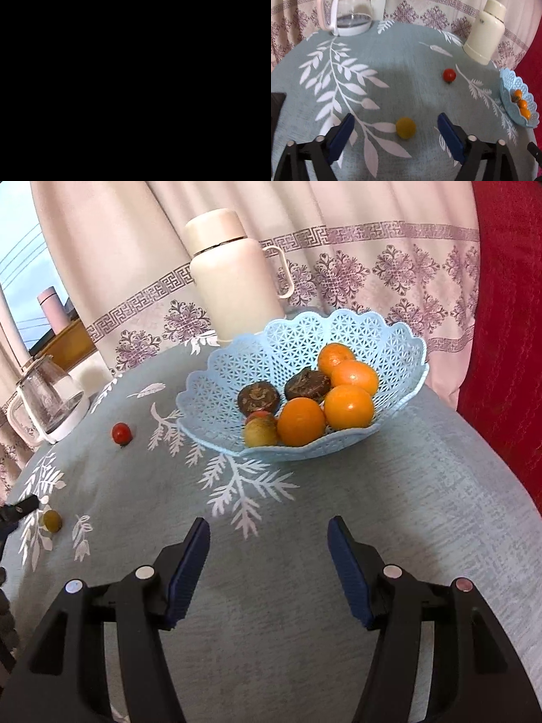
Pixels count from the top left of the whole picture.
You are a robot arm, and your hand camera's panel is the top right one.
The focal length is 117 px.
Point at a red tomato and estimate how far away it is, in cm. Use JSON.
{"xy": [449, 74], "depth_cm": 22.1}
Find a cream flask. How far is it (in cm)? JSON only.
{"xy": [485, 32], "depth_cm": 27.3}
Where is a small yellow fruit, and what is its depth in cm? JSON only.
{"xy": [406, 128], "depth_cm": 13.5}
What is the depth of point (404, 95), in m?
0.19
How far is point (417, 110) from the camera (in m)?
0.18
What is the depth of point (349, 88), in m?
0.19
